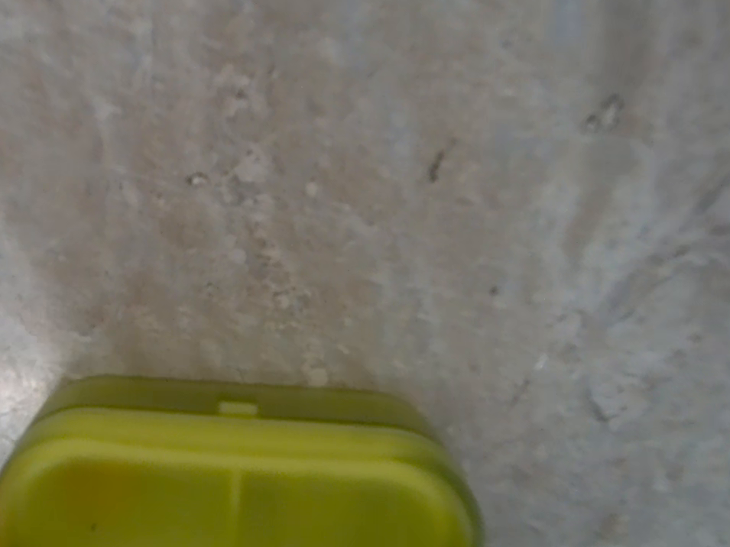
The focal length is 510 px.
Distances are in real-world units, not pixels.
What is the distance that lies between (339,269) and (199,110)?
0.031 meters

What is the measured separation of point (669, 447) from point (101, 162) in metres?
0.107

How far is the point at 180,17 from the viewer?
0.065m

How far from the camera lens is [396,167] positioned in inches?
3.13

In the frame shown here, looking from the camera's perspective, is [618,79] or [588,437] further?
[588,437]

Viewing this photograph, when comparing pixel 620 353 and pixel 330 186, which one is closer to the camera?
pixel 330 186

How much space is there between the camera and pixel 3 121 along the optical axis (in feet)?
0.205

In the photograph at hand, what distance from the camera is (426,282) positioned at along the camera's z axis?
87mm

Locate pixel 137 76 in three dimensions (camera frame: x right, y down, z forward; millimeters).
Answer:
(-31, -25, 66)

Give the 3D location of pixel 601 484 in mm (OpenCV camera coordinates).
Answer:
(40, 36, 109)

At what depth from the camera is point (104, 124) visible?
66 mm

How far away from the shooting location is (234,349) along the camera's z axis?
0.272ft

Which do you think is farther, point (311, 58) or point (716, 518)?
point (716, 518)

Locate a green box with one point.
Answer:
[235, 545]

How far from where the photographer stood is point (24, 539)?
6.3 cm

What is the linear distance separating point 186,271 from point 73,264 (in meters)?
0.018

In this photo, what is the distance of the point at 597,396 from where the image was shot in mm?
102

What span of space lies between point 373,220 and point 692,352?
0.058 meters
